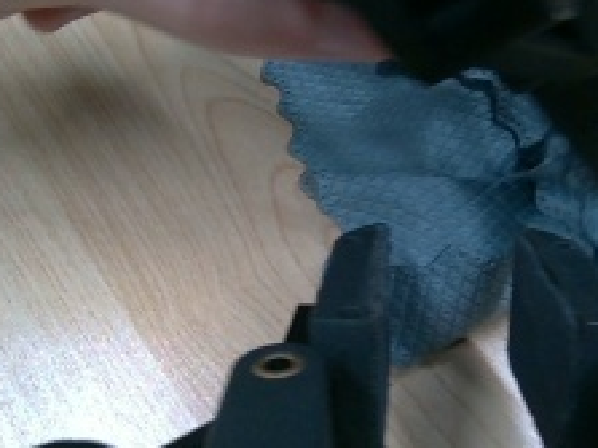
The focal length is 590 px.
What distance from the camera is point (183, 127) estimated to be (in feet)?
0.522

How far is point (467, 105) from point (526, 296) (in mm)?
50

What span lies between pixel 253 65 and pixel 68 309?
3.11 inches

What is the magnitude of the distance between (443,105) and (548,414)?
0.068 meters

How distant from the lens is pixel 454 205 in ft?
0.375

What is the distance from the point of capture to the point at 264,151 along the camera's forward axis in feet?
0.495

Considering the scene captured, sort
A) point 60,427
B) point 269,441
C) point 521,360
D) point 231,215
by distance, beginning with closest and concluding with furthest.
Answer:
1. point 269,441
2. point 521,360
3. point 60,427
4. point 231,215

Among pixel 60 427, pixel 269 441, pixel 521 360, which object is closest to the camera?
pixel 269 441

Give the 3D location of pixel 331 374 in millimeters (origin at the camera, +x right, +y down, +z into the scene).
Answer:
(4, 18, 71)

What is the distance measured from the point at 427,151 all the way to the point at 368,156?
0.013 m

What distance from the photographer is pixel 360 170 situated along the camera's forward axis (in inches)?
5.01

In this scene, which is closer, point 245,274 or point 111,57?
point 245,274

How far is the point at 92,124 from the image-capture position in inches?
6.47

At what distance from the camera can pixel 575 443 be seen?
6.6 cm

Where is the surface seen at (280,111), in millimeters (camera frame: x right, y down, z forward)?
(-4, -28, 150)

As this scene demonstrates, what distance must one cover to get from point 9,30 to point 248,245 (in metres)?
0.107

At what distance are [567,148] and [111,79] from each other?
12.5 cm

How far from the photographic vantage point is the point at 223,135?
15.6 centimetres

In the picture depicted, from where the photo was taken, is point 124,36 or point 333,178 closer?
point 333,178

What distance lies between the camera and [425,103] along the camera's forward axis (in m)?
0.119

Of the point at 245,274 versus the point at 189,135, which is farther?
the point at 189,135

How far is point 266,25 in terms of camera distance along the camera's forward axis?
8.6 centimetres

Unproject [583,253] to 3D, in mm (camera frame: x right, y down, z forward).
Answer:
(42, 4, 81)
